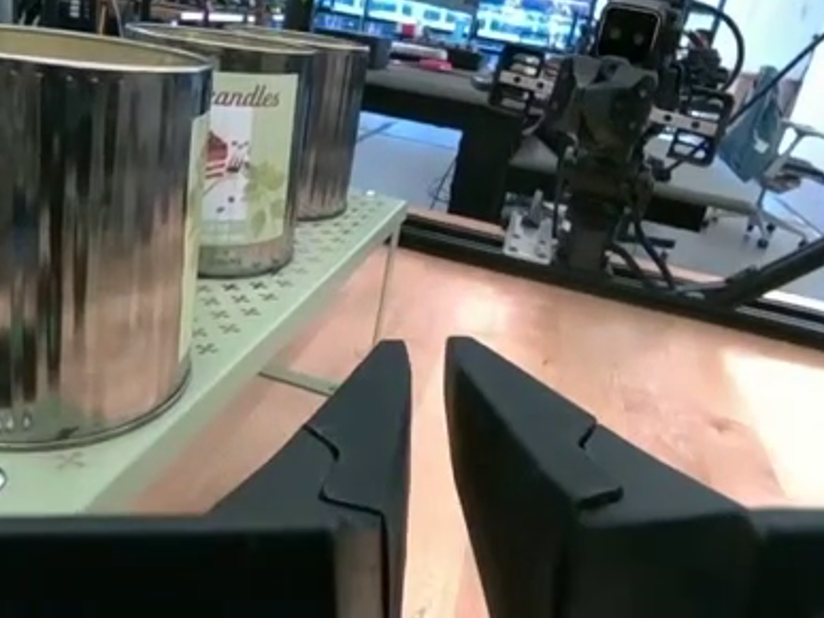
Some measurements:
For alignment with the printed label located at 250,141, the direction of travel is left.
The remaining forward travel before the fingers are even with the printed label located at 250,141 is 16 cm.
